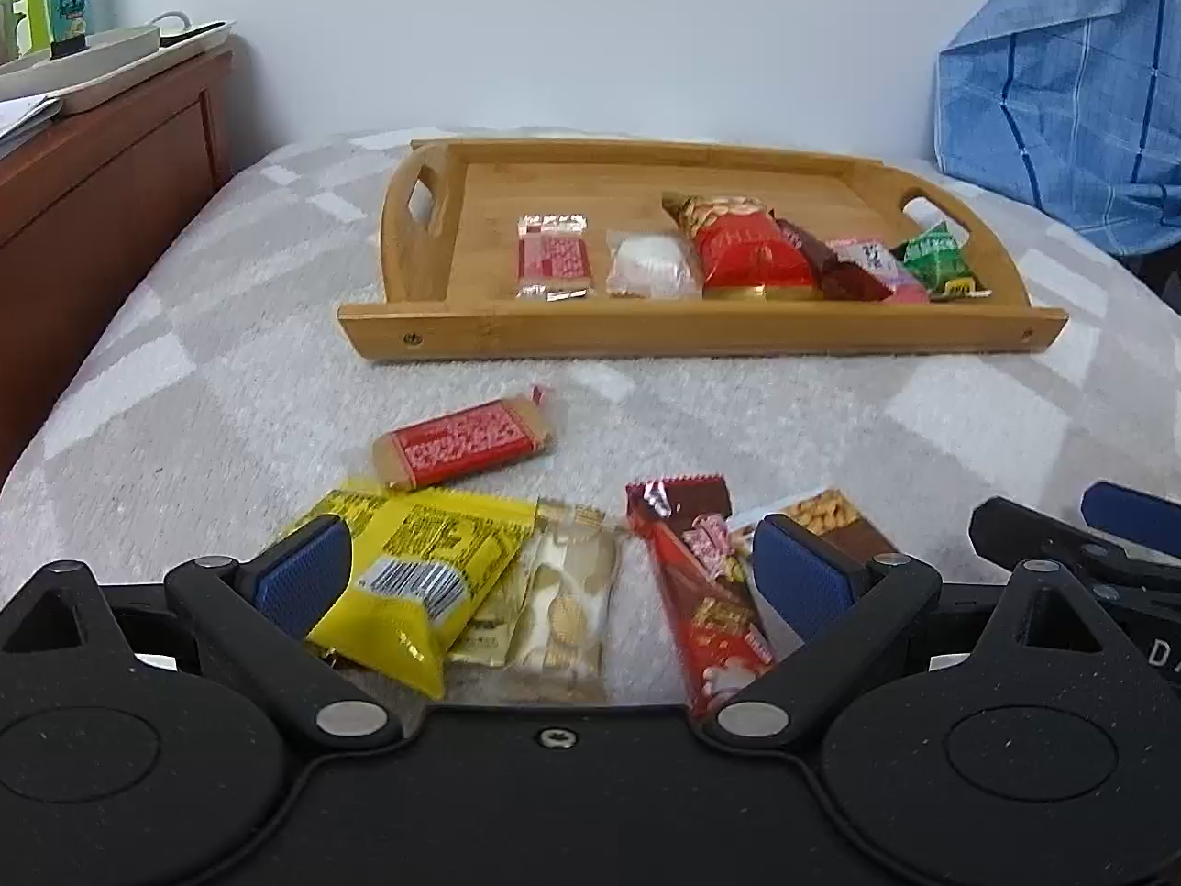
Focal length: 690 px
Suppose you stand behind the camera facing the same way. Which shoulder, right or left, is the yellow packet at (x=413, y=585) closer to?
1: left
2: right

1

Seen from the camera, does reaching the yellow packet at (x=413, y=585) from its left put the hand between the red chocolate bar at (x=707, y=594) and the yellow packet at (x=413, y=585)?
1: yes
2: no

2

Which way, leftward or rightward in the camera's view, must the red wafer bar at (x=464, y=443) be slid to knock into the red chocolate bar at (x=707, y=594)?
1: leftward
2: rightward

2

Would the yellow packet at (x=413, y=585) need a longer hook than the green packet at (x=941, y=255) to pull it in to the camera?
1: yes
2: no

2

